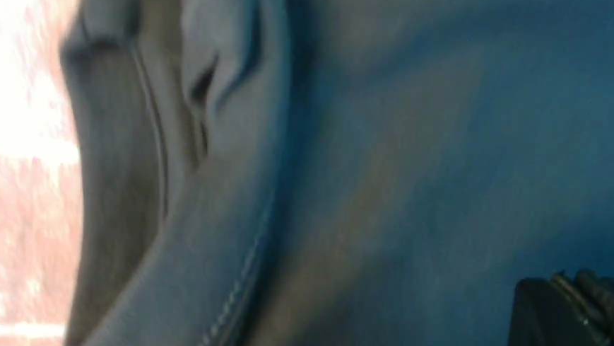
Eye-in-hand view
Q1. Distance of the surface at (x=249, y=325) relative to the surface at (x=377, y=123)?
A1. roughly 5.8 cm

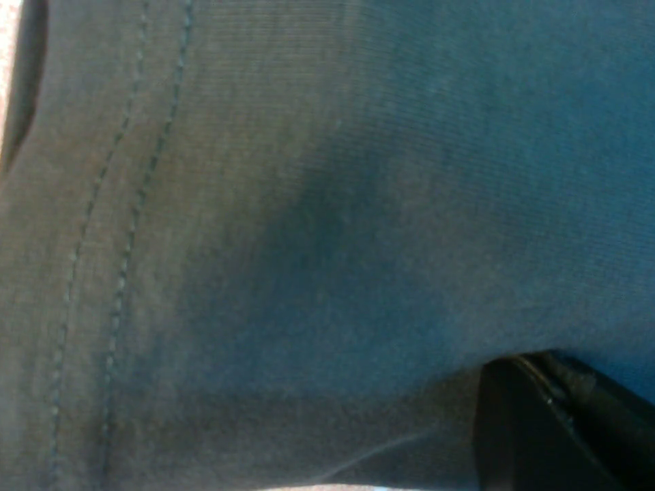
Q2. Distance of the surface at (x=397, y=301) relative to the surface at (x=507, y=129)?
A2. roughly 3.4 cm

